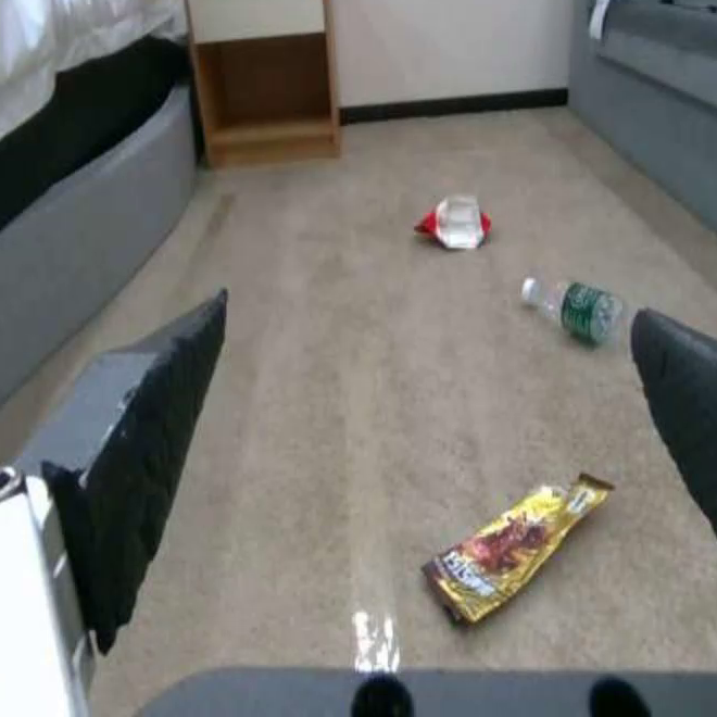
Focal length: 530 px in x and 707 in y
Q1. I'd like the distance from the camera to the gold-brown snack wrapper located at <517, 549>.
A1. About 56.6 cm.

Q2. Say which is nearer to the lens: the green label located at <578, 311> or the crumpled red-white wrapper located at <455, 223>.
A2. That would be the green label.

